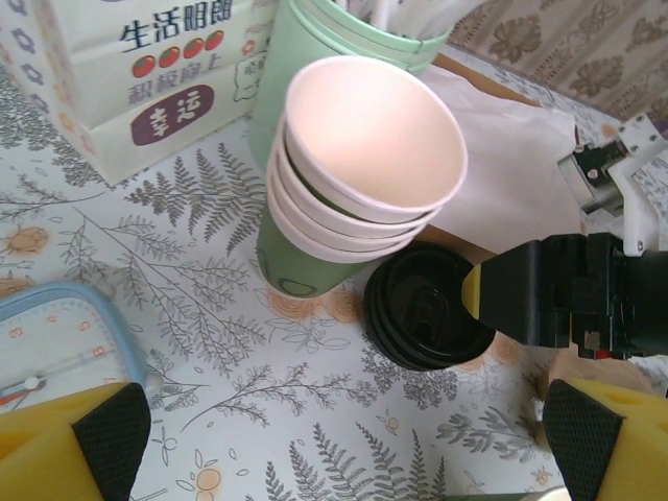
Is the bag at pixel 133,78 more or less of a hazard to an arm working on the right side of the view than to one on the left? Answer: less
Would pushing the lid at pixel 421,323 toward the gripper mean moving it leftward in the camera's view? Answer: yes
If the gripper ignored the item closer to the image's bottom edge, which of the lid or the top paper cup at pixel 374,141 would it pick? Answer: the top paper cup
